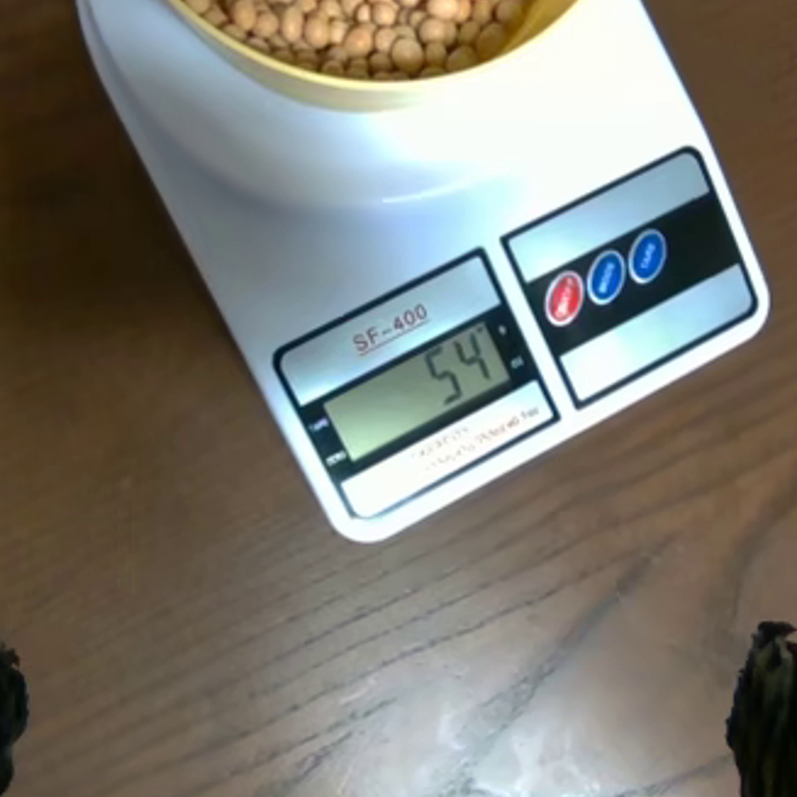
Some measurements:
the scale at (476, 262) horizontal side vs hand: right
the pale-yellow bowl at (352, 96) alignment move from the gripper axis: left by 8 millimeters, up by 56 millimeters
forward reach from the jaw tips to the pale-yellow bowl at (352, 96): 127 millimeters
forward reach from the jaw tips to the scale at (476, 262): 149 millimeters
